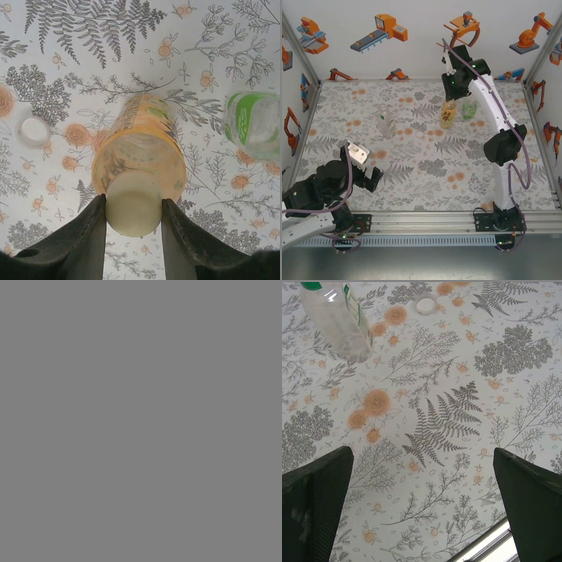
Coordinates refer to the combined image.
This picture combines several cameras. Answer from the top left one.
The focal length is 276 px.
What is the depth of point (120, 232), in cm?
14.4
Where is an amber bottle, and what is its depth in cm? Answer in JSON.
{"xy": [140, 150], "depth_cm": 16.7}
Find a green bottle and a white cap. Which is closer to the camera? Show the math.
Green bottle: at (262, 126), depth ≈ 21.8 cm
White cap: at (34, 131), depth ≈ 34.6 cm
Compare the depths: 21.8 < 34.6
Closer to the camera: green bottle
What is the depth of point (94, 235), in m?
0.099
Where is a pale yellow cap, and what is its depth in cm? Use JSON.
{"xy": [133, 196], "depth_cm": 13.7}
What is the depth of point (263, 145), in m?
0.221
